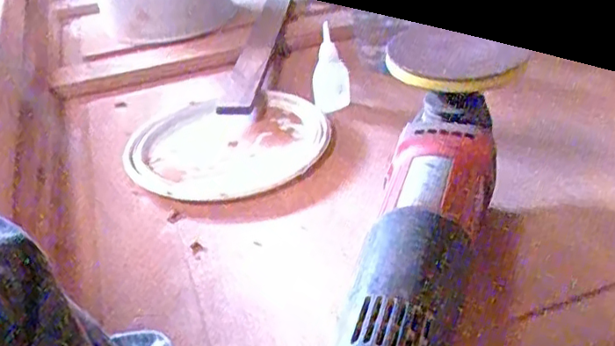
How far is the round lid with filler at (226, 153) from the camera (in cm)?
53.3
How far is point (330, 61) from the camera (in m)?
0.53
